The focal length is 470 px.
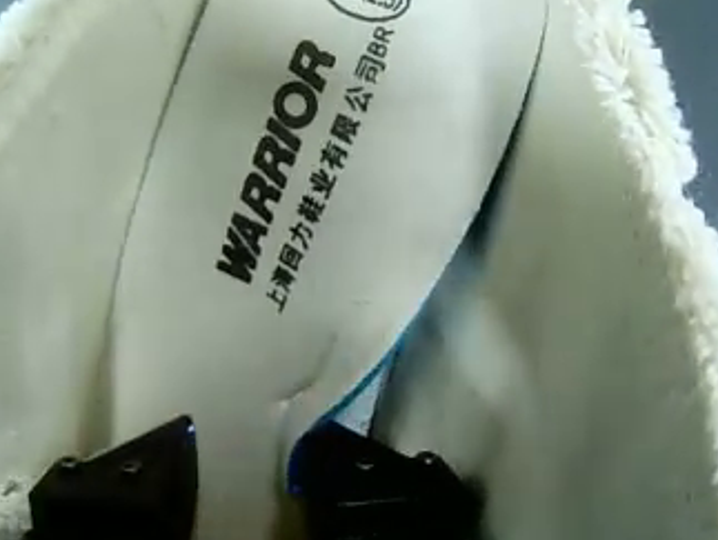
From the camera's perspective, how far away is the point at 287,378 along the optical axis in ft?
0.329

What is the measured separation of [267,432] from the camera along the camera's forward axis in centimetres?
10.1

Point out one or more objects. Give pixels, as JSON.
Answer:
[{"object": "insole", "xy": [343, 136]}]

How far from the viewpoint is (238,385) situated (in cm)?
9.9

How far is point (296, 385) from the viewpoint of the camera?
101 millimetres
